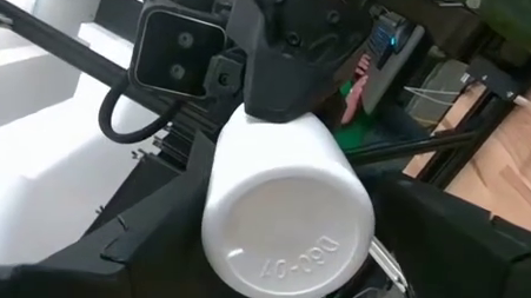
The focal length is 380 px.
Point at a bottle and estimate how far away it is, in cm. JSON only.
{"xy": [287, 212], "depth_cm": 9.1}
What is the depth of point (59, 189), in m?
2.52
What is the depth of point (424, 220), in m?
0.08
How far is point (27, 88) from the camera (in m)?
2.80
